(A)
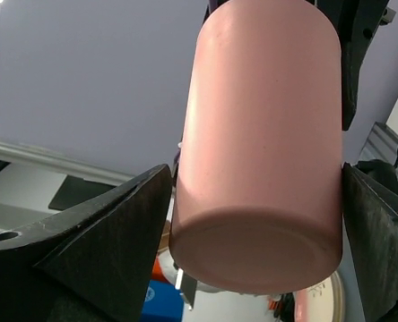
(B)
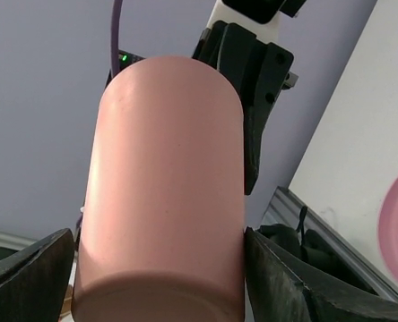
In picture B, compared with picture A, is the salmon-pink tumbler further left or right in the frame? left
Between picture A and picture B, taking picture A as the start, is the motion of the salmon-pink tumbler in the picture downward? yes
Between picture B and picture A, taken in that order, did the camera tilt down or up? down
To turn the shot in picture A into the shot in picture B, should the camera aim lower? no
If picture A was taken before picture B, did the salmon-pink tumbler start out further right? yes
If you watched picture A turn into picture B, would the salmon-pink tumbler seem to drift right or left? left
